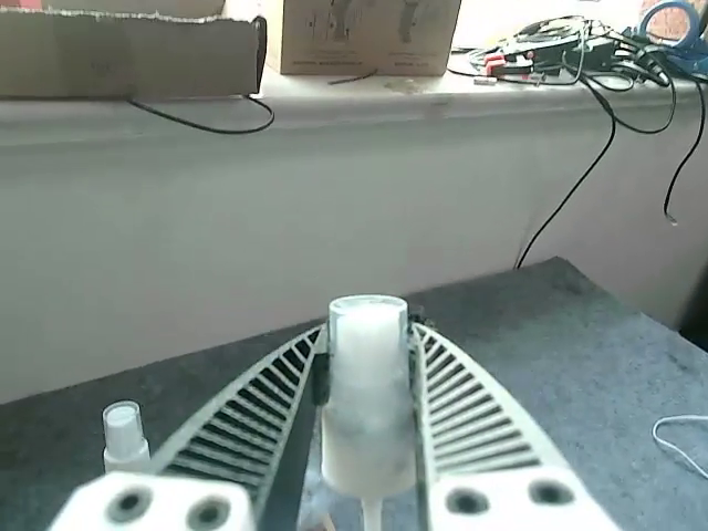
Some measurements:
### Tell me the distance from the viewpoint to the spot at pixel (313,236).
about 51.6 cm

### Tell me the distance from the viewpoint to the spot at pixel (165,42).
about 32.1 cm

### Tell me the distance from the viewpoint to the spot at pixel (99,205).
about 39.2 cm

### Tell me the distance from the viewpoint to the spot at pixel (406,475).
about 12.4 cm

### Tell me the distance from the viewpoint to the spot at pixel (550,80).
about 58.7 cm

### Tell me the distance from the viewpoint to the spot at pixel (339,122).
about 45.3 cm

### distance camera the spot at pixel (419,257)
about 61.6 cm

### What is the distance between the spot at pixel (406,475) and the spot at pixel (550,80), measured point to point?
about 57.7 cm

